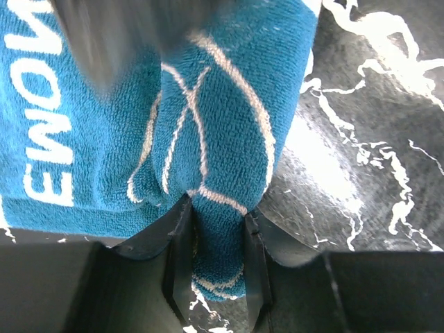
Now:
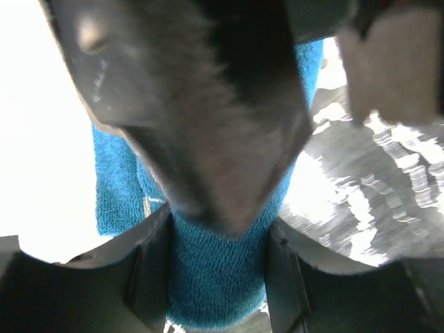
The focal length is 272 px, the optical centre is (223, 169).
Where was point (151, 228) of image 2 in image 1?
on the gripper
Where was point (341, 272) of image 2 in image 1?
on the gripper
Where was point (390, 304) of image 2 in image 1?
on the gripper
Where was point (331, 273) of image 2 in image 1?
on the gripper
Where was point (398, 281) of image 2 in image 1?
on the gripper
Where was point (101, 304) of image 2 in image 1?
on the gripper
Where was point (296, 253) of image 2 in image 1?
on the gripper
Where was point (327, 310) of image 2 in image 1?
on the gripper
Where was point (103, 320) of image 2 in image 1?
on the gripper
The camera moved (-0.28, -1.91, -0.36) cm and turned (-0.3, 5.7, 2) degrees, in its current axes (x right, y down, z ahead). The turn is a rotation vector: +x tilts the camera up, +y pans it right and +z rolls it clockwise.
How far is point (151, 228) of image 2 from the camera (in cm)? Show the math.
In image 1: it moves with the camera, so can't triangulate
Depth ≈ 9.5 cm
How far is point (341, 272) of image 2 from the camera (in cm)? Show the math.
In image 1: it moves with the camera, so can't triangulate
Depth ≈ 4.8 cm
